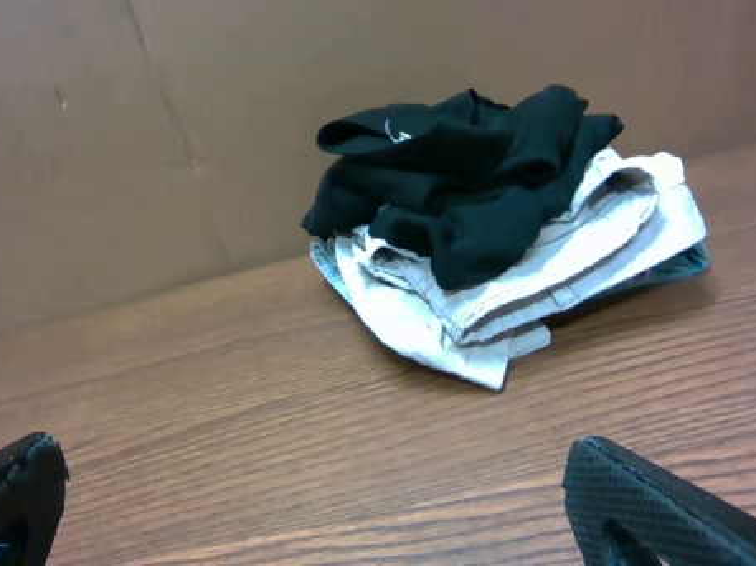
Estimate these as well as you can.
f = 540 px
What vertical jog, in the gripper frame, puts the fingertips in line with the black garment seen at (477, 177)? down 3.1 centimetres
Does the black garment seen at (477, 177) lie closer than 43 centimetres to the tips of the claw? yes
